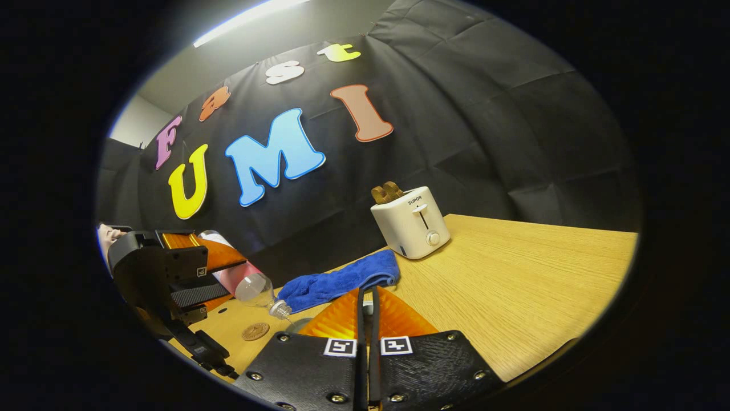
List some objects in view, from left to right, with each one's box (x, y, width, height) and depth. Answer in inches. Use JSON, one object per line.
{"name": "colorful letter cutout", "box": [225, 108, 101, 99], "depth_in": 24.2}
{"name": "blue towel", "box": [278, 249, 122, 64], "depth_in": 16.0}
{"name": "colorful letter cutout", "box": [330, 84, 64, 58], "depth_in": 26.6}
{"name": "white toaster", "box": [371, 186, 79, 73], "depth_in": 15.3}

